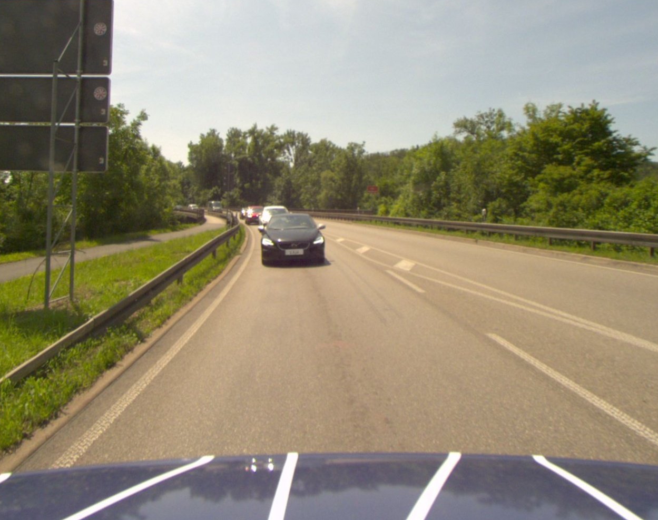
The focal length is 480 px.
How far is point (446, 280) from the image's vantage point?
10.8 m

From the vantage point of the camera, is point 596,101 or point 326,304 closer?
point 326,304

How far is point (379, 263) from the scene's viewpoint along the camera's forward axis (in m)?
14.1

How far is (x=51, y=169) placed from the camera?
7.21m

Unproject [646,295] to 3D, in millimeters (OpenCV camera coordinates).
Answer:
(5481, 565, 8930)

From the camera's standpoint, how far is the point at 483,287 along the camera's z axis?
10.0 m

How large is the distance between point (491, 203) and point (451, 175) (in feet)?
25.4

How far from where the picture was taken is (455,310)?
26.3ft

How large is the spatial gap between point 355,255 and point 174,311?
9572 millimetres

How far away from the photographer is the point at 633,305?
818cm

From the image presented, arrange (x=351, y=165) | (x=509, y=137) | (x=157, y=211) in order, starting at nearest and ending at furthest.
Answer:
(x=509, y=137), (x=157, y=211), (x=351, y=165)

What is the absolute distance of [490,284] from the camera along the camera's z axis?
10345mm

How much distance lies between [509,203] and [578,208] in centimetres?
547

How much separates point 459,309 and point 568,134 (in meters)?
18.8

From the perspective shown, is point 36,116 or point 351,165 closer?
point 36,116

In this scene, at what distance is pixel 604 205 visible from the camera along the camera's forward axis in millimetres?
17565

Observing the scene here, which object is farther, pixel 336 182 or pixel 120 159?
pixel 336 182

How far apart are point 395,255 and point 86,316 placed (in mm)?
10983

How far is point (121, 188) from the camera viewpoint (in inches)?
902

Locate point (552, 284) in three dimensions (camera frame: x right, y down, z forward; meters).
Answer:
(4.53, 0.46, 10.33)

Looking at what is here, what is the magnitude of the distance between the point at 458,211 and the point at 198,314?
71.2ft

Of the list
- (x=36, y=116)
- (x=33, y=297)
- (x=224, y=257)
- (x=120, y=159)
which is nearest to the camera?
(x=36, y=116)

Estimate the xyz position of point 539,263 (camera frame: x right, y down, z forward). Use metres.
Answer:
(5.69, 0.02, 13.69)
